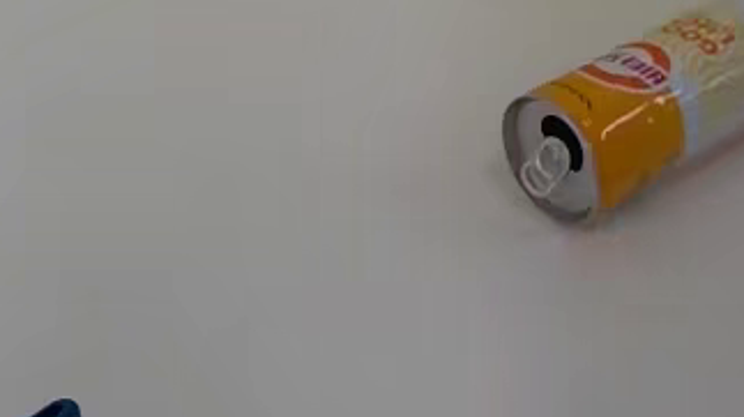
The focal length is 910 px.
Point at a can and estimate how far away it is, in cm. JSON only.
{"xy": [657, 104], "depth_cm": 33.0}
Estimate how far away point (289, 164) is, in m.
0.380
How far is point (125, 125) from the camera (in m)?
0.408
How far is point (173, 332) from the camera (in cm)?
30.8
